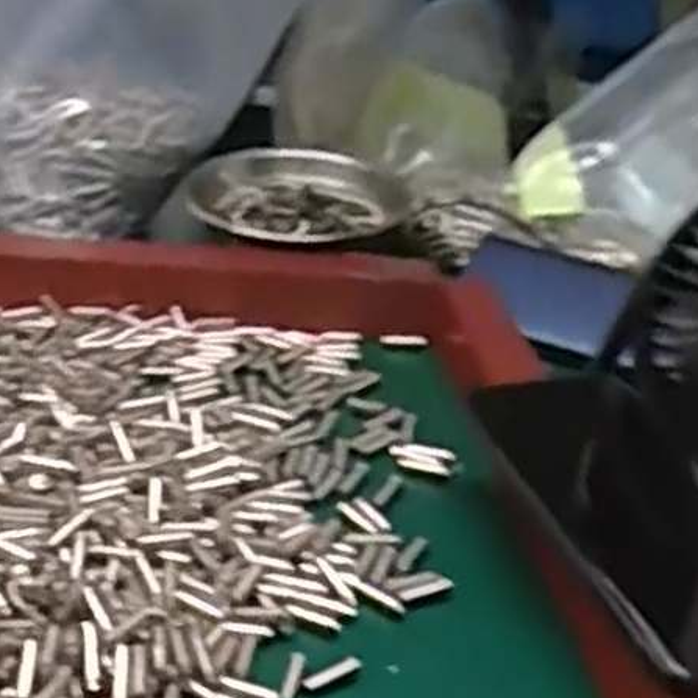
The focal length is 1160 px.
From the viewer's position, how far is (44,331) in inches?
22.67

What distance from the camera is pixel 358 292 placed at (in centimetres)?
59.2

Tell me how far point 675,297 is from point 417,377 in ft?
0.513

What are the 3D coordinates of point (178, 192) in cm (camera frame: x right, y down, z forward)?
(-9.9, -9.1, 67.2)

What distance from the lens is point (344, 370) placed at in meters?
0.569

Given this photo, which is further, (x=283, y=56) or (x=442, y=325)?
(x=283, y=56)

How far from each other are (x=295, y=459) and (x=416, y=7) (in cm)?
34.2

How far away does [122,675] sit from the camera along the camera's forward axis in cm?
37.1

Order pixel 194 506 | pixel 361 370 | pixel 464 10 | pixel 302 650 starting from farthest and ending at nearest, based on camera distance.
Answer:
pixel 464 10 → pixel 361 370 → pixel 194 506 → pixel 302 650

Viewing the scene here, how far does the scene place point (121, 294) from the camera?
23.07 inches

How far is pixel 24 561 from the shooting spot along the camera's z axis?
1.287 feet

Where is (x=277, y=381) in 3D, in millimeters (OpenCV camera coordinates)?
(-34, 16, 552)

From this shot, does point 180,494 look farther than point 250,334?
No

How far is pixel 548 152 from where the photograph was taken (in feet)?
2.183

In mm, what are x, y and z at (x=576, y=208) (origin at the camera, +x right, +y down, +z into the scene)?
(126, -78, 650)

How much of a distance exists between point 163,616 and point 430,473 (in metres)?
0.147

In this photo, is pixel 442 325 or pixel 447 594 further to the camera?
pixel 442 325

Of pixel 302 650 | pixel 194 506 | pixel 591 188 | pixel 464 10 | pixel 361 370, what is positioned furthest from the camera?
pixel 464 10

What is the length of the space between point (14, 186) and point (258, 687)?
0.349m

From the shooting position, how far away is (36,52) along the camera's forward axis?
668mm

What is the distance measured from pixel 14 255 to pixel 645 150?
0.354 metres

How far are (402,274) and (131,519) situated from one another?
0.220 metres

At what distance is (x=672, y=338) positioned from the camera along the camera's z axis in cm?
50.0
